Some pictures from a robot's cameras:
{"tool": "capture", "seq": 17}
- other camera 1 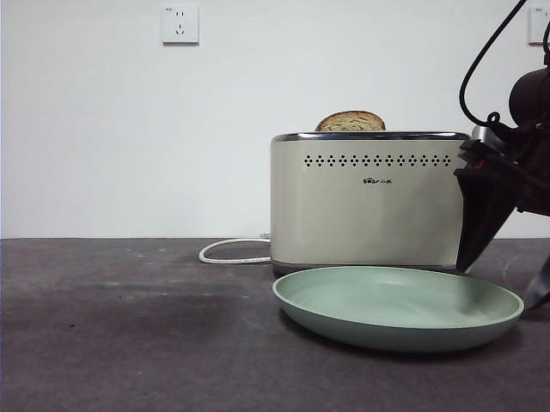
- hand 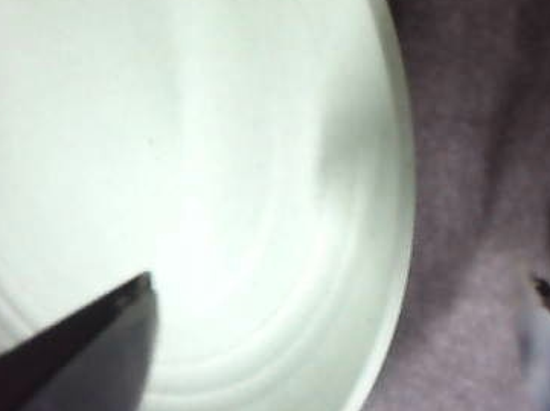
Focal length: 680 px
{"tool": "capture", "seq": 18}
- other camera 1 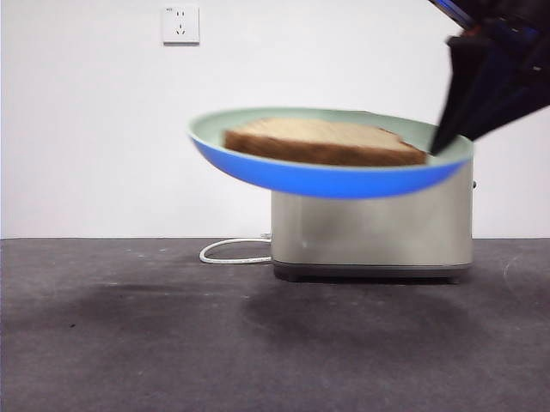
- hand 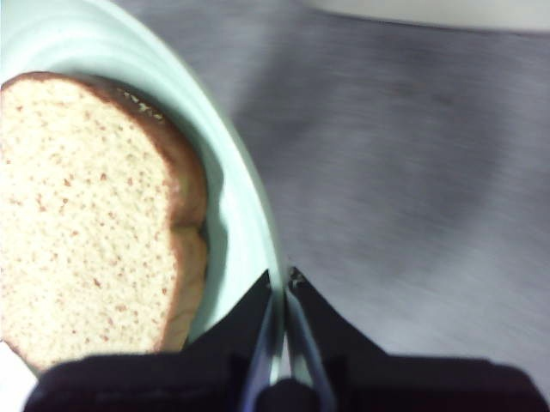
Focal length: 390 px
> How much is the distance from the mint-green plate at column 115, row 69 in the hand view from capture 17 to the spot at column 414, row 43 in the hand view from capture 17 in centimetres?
Close to 7.9 centimetres.
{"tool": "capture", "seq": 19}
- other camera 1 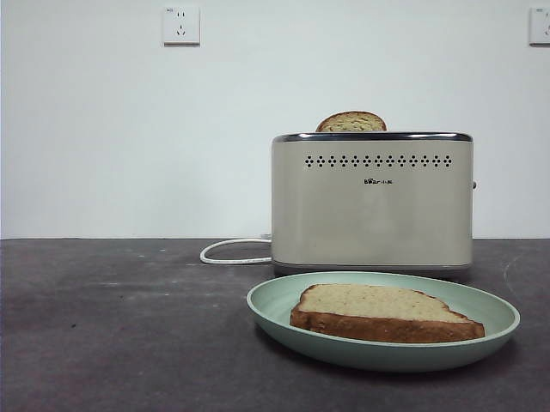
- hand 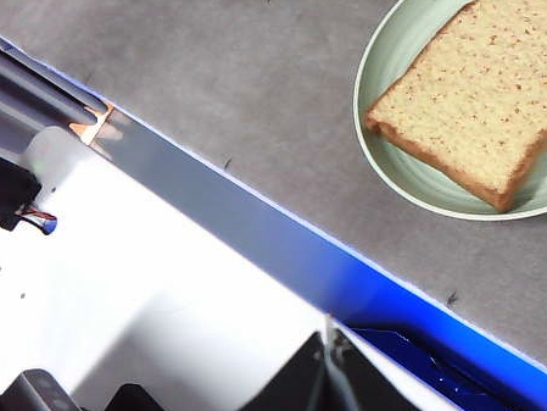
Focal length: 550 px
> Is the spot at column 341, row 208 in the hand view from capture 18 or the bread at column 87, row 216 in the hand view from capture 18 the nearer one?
The bread at column 87, row 216 in the hand view from capture 18 sits closer.
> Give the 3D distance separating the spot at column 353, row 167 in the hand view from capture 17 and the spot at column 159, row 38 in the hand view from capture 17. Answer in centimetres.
Around 5.9 centimetres.
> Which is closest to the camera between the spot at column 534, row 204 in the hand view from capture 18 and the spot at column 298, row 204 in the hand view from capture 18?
The spot at column 534, row 204 in the hand view from capture 18.
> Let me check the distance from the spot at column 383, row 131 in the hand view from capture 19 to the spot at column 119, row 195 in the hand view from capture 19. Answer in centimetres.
Around 25.1 centimetres.
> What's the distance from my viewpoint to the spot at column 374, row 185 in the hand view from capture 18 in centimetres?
About 25.4 centimetres.
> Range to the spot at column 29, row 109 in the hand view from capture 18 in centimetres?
Close to 16.8 centimetres.
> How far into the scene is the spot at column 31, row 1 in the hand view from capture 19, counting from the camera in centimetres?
The spot at column 31, row 1 in the hand view from capture 19 sits about 68.4 centimetres away.
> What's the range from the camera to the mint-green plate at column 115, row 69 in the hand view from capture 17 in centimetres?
About 17.7 centimetres from the camera.
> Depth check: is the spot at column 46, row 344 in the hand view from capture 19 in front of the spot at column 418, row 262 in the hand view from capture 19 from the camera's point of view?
No
